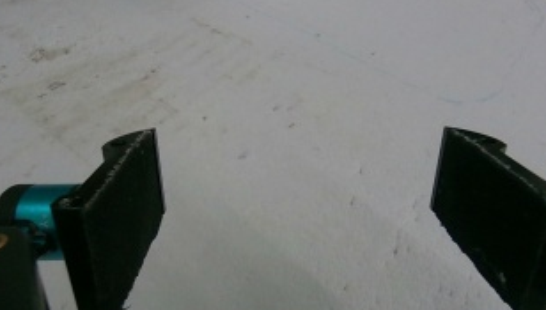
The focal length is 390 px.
> What's the camera's distance to the white foam mat at (265,121)?
(A) 281mm (B) 141mm (C) 199mm
(C)
> From the camera, how far is the point at (461,71)?
(A) 243mm (B) 535mm (C) 361mm (D) 793mm
(A)
> the depth at the point at (426,98)?
(A) 370mm (B) 223mm
(B)
> Give me the depth of the point at (486,25).
(A) 285mm (B) 624mm
(A)
> Please verify whether the lens is less than 90mm from the point at (341,110).
(A) Yes (B) No
(B)
> In this picture, how far from the camera is the point at (135,252)?
(A) 190mm (B) 89mm (C) 42mm
(B)
> What's the range from the camera to the point at (477,254)?
(A) 93mm (B) 153mm
(A)
